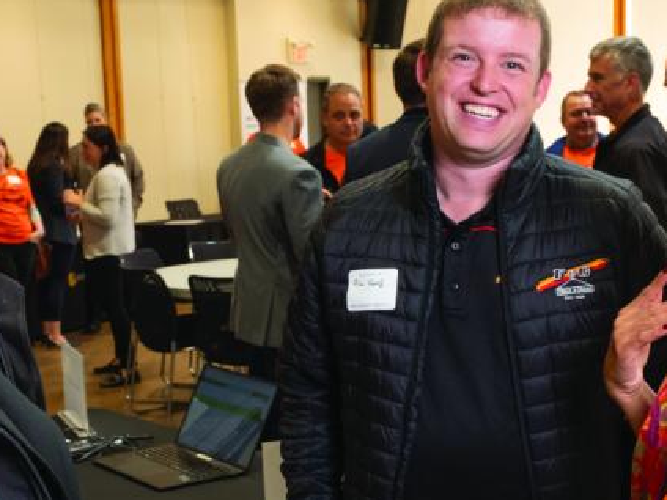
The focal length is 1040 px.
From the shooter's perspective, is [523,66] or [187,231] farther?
[187,231]

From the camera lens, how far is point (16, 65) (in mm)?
9277

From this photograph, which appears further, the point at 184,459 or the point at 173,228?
the point at 173,228

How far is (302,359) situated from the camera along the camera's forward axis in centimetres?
190

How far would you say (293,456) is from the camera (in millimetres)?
1889

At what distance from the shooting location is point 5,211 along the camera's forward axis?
23.4 ft

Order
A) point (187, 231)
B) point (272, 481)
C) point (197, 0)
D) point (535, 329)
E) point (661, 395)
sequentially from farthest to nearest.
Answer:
point (197, 0), point (187, 231), point (272, 481), point (535, 329), point (661, 395)

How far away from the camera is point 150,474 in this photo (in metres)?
2.59

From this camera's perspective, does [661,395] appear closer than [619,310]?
Yes

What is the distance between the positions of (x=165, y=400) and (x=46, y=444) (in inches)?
208

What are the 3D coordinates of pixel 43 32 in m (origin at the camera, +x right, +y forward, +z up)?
(-2.65, 9.51, 1.98)

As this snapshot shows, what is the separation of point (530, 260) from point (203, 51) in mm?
9629

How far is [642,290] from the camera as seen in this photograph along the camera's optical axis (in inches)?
67.7

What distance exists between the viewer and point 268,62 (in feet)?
36.3

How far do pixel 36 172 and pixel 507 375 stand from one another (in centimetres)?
668

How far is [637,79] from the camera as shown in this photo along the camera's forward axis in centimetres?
445

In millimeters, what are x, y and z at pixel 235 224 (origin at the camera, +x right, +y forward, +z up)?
(-409, 4319, 107)

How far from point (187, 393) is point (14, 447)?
5581mm

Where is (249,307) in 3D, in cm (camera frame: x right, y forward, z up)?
(-36, 437, -24)

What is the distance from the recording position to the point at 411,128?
12.3 feet

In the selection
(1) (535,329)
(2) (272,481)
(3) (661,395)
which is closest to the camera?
(3) (661,395)

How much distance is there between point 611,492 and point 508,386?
0.27m

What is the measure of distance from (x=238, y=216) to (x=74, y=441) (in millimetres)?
1630
